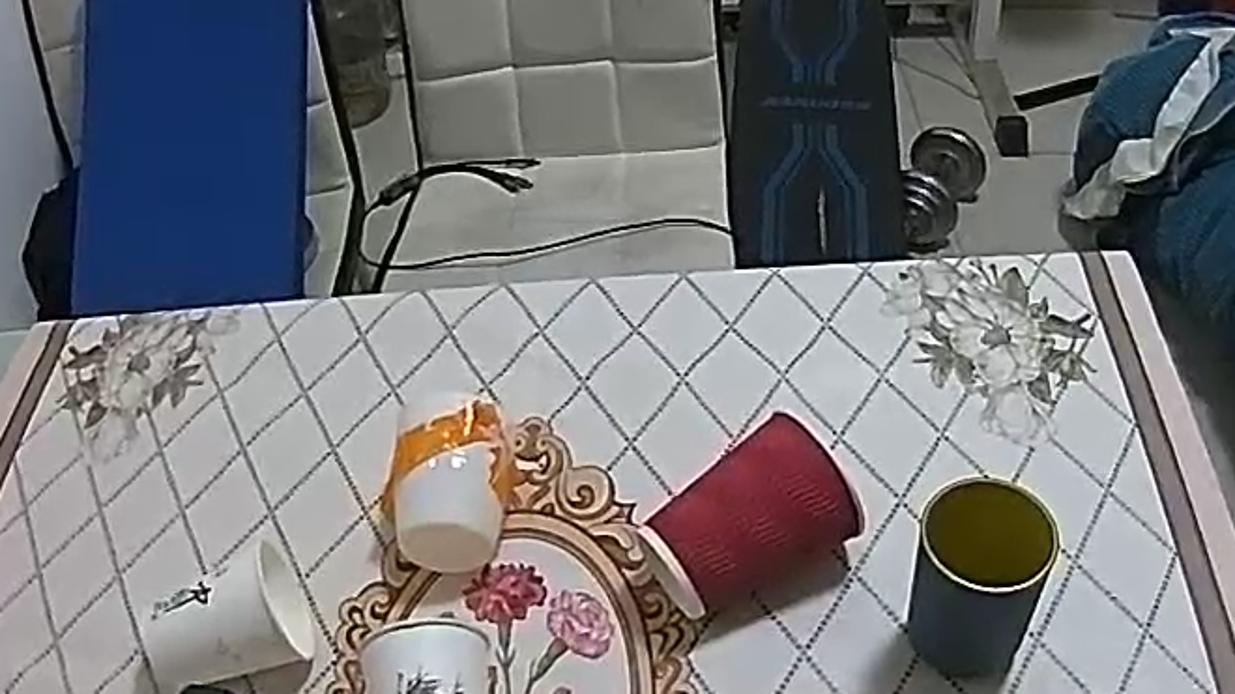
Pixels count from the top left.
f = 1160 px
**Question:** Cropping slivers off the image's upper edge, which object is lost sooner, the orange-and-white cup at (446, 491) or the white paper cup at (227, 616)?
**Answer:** the orange-and-white cup

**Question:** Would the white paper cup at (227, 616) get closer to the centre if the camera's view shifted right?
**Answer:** no

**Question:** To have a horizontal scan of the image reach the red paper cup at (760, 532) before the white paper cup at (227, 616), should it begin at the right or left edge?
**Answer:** right

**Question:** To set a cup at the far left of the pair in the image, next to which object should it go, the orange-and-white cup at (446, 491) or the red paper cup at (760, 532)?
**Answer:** the orange-and-white cup

